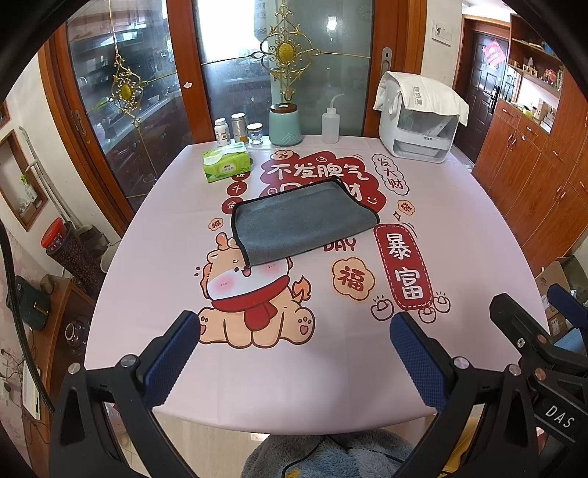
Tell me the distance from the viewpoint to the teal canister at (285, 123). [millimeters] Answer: 654 mm.
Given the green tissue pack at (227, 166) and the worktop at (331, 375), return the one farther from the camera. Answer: The green tissue pack.
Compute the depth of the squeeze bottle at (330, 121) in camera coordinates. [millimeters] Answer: 671 mm.
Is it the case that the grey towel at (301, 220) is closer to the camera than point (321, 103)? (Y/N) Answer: Y.
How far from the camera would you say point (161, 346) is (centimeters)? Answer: 7.6 cm.
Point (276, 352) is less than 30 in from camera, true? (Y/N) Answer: Y.
